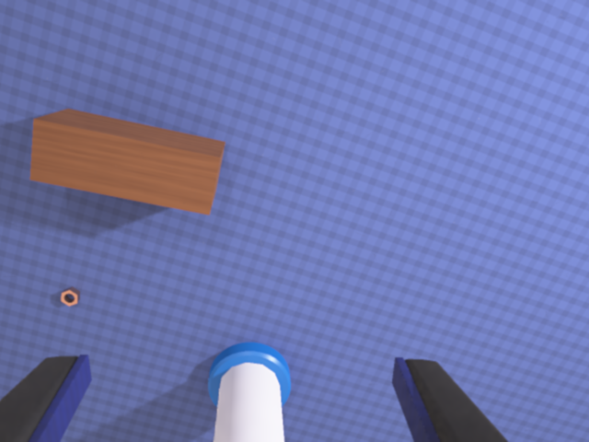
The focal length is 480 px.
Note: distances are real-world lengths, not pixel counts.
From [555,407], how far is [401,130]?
0.385 meters

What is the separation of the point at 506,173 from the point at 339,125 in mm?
172

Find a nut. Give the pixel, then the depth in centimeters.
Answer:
(68,299), 48.2 centimeters

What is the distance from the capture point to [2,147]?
0.430 meters

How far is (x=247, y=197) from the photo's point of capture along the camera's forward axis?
46.5cm

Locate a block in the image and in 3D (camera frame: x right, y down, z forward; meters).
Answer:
(126, 159), at (-0.133, -0.048, 0.372)

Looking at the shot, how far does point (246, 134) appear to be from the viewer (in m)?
0.445

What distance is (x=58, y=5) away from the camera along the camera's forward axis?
39.6 cm

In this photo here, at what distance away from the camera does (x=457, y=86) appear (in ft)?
1.465

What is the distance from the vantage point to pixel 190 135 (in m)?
0.433

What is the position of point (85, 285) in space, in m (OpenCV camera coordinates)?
(-0.216, 0.067, 0.482)

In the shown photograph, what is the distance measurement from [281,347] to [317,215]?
0.157m

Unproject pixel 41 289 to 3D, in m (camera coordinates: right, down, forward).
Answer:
(-0.260, 0.071, 0.480)

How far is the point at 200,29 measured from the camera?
412mm

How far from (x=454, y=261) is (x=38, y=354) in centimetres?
45.4

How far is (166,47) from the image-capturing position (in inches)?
16.31
